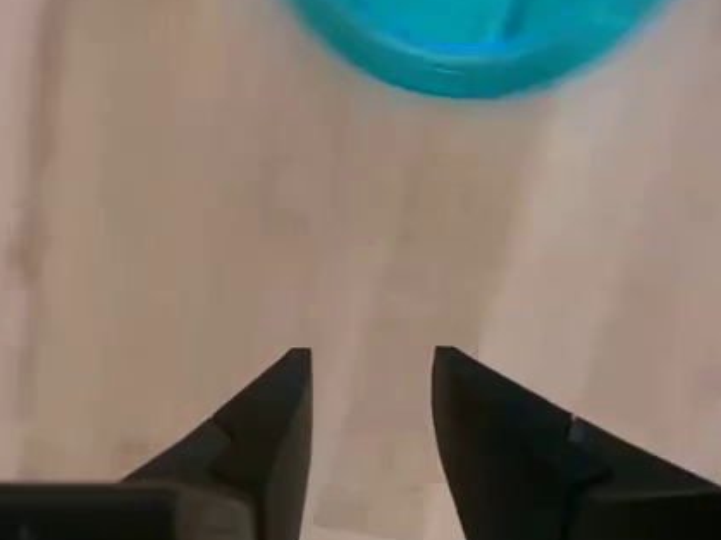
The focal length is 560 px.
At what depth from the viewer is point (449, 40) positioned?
201mm

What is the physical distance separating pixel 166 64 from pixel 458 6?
107 mm

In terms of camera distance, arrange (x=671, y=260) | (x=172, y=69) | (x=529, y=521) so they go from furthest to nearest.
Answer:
(x=671, y=260), (x=172, y=69), (x=529, y=521)

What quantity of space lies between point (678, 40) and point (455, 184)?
0.09 metres

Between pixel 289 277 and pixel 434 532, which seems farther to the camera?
pixel 434 532

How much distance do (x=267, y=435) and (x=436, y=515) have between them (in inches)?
8.32

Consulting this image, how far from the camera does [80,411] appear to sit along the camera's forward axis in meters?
0.23

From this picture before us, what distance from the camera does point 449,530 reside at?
0.26 metres

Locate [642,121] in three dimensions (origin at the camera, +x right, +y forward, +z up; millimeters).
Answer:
(102, 211, 54)

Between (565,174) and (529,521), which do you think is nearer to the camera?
(529,521)

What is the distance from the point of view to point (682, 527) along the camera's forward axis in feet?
0.15

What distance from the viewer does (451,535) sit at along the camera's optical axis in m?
0.26

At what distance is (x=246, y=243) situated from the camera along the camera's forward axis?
218 mm

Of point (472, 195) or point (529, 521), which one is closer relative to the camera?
point (529, 521)

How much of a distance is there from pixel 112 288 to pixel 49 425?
74 mm

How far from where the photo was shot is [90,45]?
19.7cm

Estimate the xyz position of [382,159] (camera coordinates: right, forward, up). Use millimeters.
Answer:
(8, 212, 42)

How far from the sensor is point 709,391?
0.24m

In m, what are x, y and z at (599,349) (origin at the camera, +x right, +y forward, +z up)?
(0.097, 0.235, -0.033)

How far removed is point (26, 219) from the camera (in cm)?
21.2

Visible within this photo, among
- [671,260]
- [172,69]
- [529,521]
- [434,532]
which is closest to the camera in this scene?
[529,521]

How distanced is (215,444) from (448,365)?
47 mm

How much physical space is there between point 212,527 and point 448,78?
191mm
